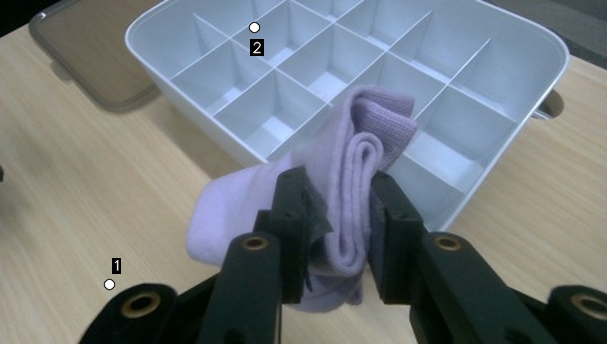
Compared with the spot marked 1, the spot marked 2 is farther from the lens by 61 millimetres.
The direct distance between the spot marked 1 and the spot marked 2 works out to 264 millimetres.
